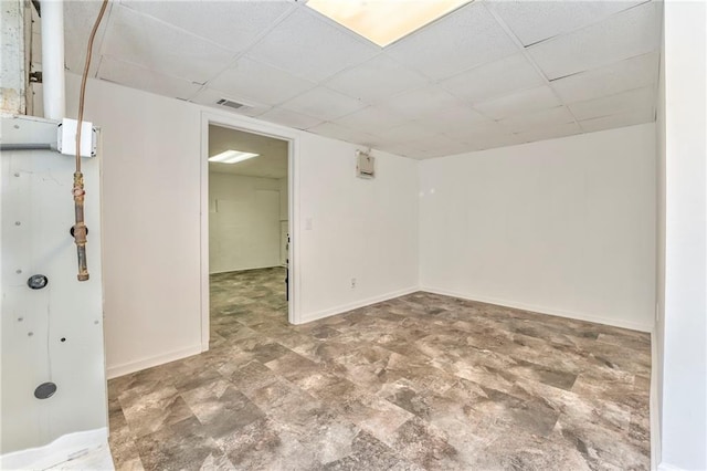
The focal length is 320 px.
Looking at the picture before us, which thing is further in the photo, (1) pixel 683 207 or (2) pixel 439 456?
(2) pixel 439 456

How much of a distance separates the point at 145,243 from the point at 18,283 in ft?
5.02

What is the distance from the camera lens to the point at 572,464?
160 centimetres

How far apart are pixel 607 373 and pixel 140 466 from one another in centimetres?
327

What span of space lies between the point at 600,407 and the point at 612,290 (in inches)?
90.1

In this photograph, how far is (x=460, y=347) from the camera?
3.09 metres

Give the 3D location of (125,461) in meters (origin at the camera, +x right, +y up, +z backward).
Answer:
(-1.18, -1.16, -1.63)

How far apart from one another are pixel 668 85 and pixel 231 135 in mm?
4437

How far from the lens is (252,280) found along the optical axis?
671cm

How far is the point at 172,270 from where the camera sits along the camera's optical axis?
9.41ft

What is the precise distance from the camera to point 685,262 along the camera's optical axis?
1.36 meters

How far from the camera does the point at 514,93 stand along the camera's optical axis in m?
2.72

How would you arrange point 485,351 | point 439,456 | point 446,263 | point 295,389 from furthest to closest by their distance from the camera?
point 446,263, point 485,351, point 295,389, point 439,456

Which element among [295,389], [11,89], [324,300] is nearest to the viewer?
[11,89]

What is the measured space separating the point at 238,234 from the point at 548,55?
730 centimetres

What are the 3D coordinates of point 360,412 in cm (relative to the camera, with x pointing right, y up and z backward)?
(5, -115, -205)

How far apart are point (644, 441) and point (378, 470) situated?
1.51 metres

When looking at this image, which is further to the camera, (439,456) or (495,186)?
(495,186)

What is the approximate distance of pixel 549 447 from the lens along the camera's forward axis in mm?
1732

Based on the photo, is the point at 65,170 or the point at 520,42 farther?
the point at 520,42

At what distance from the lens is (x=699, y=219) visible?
1.33m

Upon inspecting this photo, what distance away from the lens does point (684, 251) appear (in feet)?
4.49

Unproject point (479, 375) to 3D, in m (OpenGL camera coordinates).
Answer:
(1.01, -1.12, -2.54)
